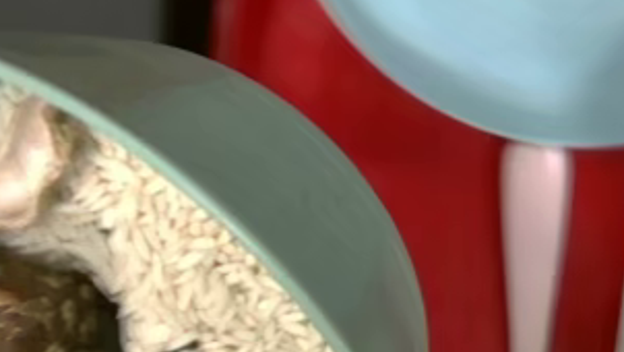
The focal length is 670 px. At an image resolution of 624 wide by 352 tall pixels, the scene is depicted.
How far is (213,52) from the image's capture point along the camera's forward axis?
20.7 centimetres

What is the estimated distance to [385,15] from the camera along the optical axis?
0.664 ft

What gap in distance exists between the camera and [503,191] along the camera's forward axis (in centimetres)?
22.1

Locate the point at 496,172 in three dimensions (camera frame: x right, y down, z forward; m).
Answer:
(0.063, -0.001, 0.223)

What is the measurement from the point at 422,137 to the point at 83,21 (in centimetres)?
11.0

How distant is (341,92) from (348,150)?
1.9 centimetres

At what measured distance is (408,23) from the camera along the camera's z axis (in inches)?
8.03

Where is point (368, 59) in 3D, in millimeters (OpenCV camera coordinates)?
(19, -37, 214)

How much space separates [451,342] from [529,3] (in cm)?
12.3

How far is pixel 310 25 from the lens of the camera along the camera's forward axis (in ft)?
0.696

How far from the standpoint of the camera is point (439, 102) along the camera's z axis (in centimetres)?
19.9

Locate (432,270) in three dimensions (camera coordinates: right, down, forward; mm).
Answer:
(43, 33, 234)

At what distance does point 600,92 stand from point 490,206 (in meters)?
0.053

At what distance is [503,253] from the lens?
0.757ft

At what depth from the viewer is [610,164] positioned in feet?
0.716

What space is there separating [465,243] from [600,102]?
6.6cm

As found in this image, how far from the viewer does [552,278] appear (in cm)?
22.8

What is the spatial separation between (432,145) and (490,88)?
2.8 cm
